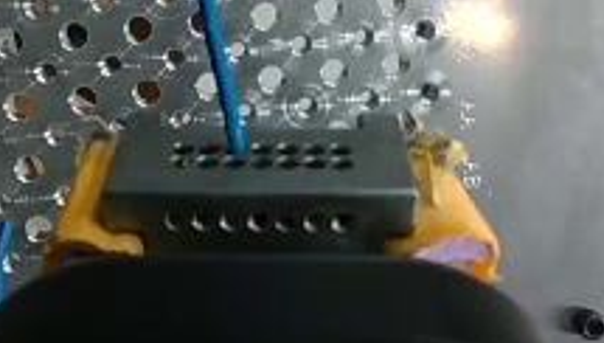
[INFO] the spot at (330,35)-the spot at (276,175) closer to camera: the spot at (276,175)
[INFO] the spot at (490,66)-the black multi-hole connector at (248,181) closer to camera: the black multi-hole connector at (248,181)
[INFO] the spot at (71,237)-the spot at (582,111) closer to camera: the spot at (71,237)
